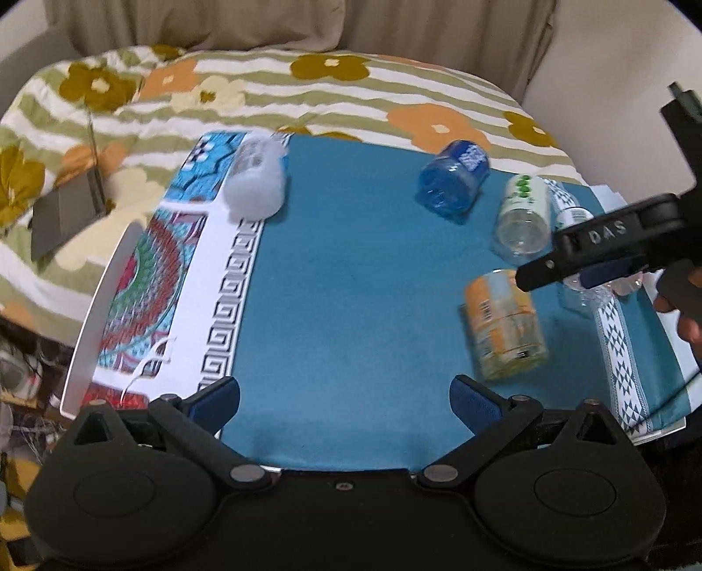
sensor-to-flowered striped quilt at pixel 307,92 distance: 783 millimeters
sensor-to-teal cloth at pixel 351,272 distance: 297 millimeters
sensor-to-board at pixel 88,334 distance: 205 millimeters
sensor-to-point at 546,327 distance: 292 millimeters
